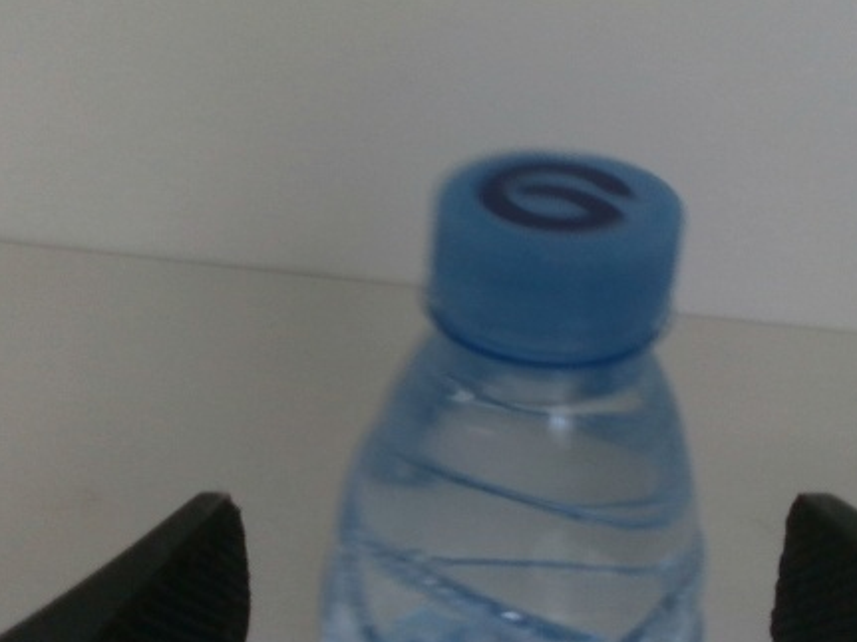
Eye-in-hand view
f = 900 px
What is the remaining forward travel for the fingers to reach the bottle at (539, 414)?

Still 19.3 cm.

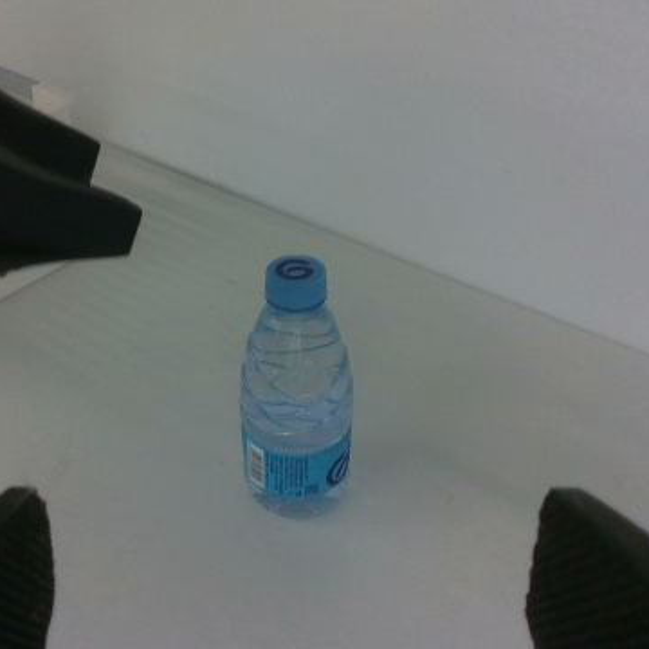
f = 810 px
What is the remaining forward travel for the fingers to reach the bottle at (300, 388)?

Still 29.8 cm.

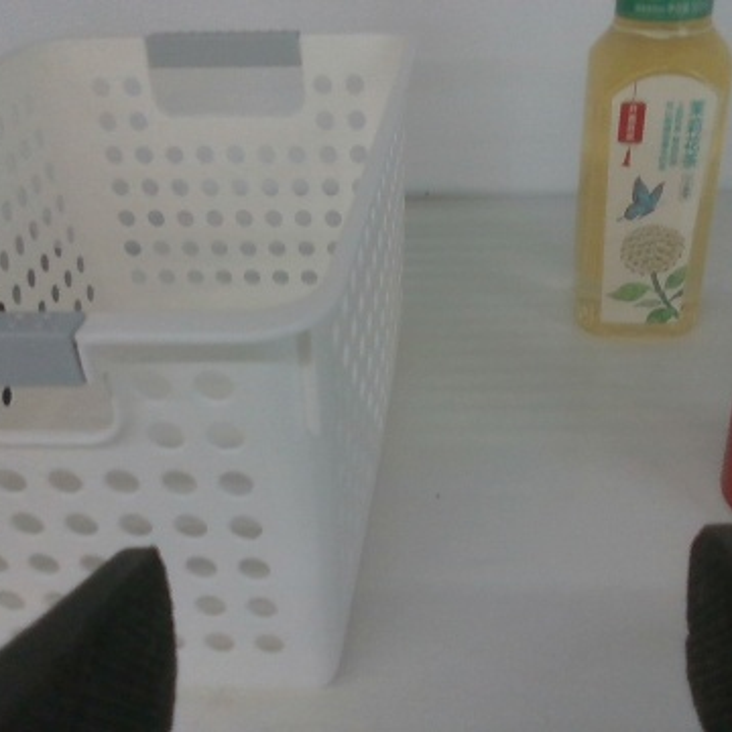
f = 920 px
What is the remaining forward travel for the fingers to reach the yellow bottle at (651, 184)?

Still 31.6 cm.

